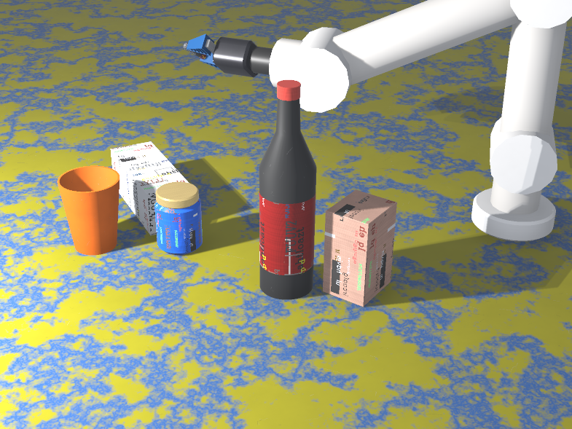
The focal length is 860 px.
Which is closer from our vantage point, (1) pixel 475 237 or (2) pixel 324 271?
(2) pixel 324 271

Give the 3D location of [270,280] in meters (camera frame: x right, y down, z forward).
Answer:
(-0.021, 0.091, 1.188)

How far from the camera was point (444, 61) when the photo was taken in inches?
83.33

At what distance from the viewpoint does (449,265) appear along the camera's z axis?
127.9 cm

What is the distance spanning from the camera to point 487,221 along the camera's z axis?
1.349 m

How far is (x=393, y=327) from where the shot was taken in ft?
3.743

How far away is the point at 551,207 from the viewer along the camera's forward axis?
1369 millimetres

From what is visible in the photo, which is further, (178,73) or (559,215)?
(178,73)

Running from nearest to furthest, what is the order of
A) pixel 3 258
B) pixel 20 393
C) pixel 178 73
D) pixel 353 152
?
1. pixel 20 393
2. pixel 3 258
3. pixel 353 152
4. pixel 178 73

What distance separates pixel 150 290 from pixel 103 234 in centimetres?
13.0

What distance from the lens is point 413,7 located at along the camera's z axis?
124.1 cm

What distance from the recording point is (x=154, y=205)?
4.196 ft

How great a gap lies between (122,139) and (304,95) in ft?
1.775

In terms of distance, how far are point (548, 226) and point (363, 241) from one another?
1.225 feet

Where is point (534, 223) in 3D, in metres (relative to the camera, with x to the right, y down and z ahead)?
(0.382, 0.015, 1.328)

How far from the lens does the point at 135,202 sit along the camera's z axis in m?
1.390

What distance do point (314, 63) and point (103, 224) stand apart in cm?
38.8
